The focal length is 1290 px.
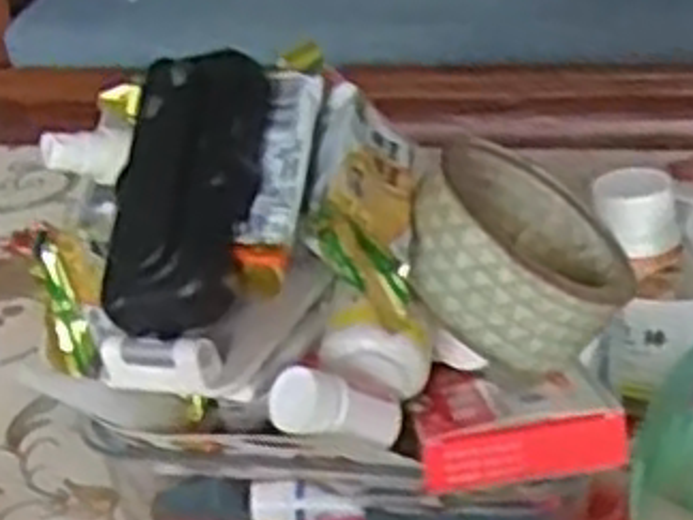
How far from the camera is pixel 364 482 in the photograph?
19.38 inches

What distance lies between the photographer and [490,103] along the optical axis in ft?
4.694

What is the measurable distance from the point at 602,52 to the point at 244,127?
101.3cm

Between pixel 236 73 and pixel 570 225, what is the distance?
15.4cm

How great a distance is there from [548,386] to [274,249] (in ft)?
0.369

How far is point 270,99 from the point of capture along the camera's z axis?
48.1 cm

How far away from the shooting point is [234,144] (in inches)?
18.06

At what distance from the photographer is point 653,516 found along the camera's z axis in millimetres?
490

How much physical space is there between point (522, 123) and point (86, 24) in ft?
1.739

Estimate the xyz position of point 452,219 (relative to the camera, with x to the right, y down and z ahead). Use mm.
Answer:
(38, -14, 470)

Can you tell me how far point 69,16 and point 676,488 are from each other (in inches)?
47.83

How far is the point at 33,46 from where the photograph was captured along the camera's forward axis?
1.535 metres

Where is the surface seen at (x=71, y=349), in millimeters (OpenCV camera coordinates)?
(-105, 34, 486)

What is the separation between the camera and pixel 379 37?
1.473m

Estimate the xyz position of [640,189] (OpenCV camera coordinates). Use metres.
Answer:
(0.127, -0.030, 0.575)

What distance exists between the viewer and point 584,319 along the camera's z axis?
1.565 feet

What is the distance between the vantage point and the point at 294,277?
1.592 feet

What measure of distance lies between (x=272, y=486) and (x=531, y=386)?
0.368 ft
